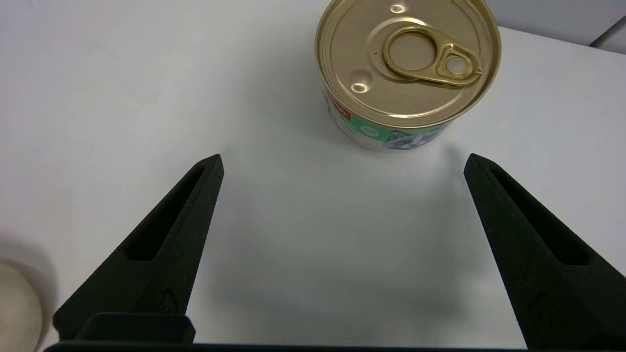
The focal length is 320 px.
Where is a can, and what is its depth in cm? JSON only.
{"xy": [407, 52], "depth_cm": 11.6}
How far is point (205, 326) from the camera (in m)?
0.14
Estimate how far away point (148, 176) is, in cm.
16.3
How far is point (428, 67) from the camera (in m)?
0.11
